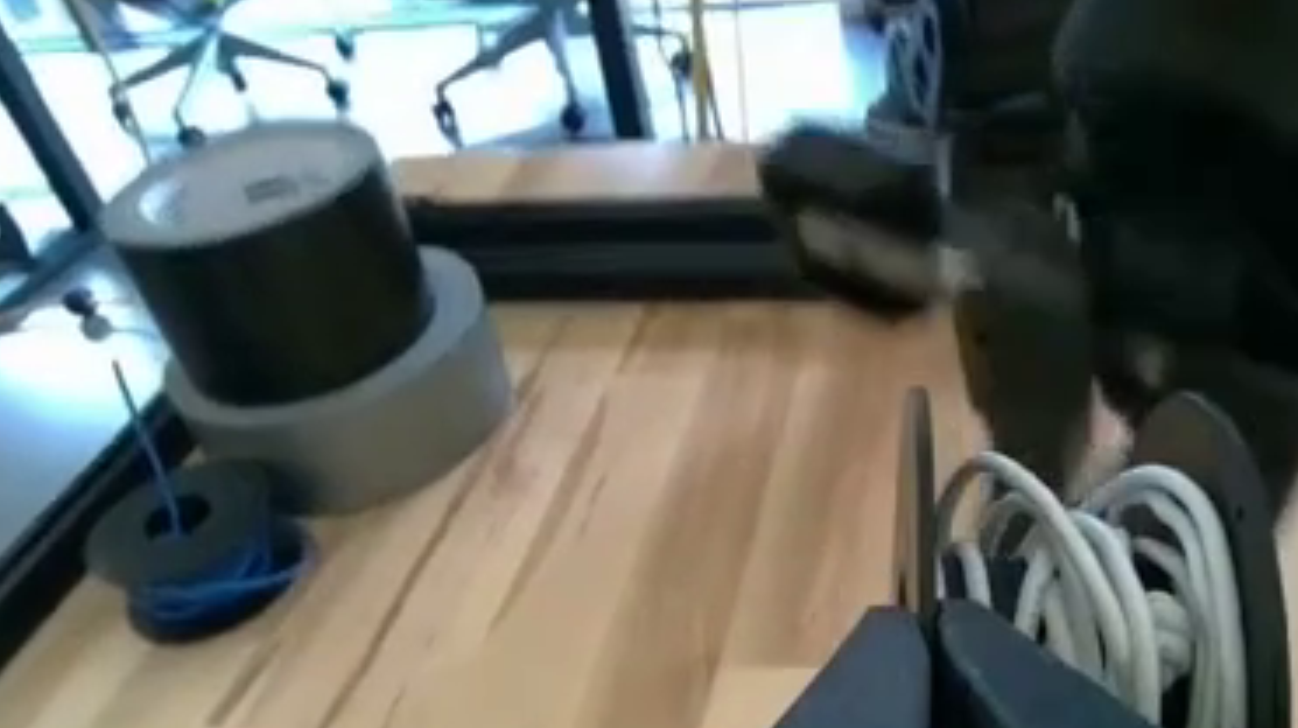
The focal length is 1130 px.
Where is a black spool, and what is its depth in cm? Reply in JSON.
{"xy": [260, 229], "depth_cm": 40.8}
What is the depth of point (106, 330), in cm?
235.0
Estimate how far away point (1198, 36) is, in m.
0.195
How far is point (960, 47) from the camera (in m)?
0.453
